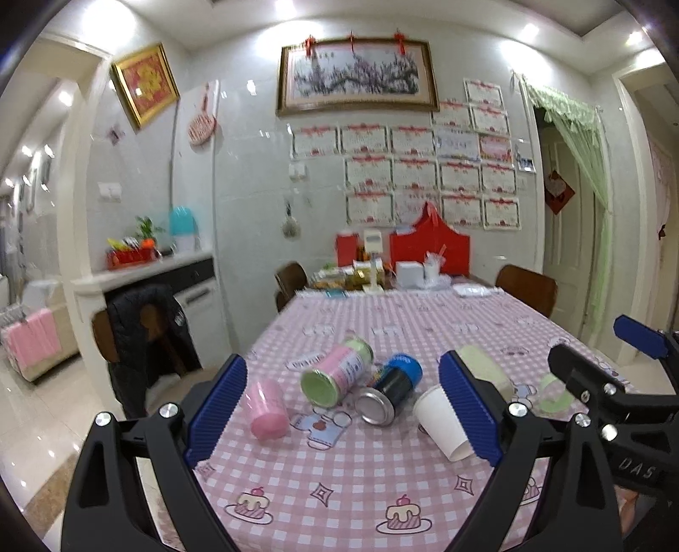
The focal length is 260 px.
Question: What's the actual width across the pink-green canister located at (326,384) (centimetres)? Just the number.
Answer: 6.0

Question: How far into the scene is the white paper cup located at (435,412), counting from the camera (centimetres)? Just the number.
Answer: 27.2

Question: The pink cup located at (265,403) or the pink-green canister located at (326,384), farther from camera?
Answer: pink-green canister

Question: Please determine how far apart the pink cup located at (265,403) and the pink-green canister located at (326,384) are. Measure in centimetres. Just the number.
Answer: 9.2

